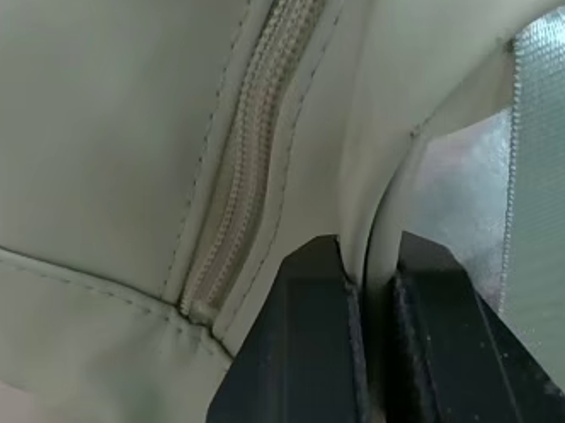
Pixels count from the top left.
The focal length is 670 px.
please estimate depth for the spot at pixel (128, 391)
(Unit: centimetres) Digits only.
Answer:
13.3
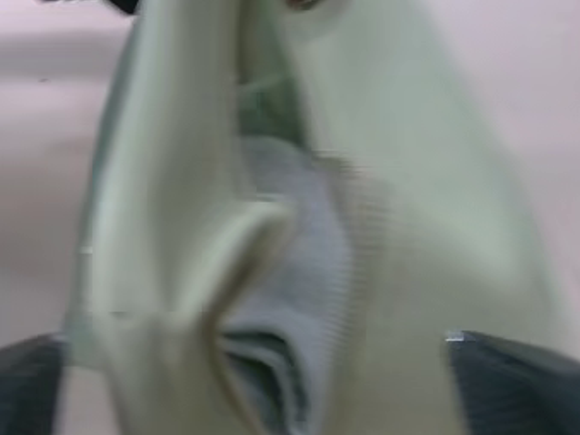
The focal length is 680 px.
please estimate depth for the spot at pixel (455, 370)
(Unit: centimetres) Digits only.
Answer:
10.3
